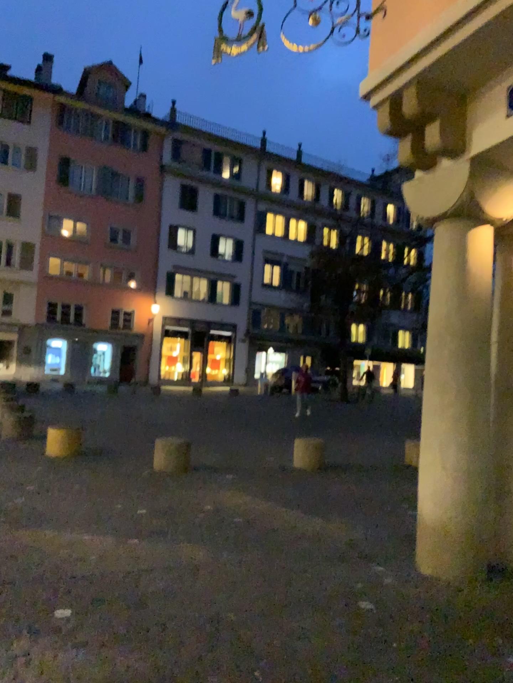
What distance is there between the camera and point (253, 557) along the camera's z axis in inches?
165

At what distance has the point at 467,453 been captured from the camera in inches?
167

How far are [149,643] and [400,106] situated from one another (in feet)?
12.7

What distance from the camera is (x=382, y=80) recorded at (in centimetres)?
420

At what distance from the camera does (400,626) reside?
317 centimetres

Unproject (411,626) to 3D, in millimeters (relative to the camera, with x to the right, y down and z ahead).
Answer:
(874, 1643, 3182)

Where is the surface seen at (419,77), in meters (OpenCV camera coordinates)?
(1.11, -1.74, 3.84)

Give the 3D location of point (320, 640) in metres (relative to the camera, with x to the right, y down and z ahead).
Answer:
(0.34, 1.58, 2.93)

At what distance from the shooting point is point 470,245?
4348 mm

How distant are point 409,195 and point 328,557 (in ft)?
9.57

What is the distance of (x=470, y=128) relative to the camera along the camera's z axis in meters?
3.96

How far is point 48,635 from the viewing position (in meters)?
2.85

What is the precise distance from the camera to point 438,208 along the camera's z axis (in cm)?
436

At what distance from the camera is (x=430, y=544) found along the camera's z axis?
4125mm

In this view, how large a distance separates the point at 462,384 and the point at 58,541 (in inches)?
130

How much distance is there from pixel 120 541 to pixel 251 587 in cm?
129

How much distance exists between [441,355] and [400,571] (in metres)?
1.63
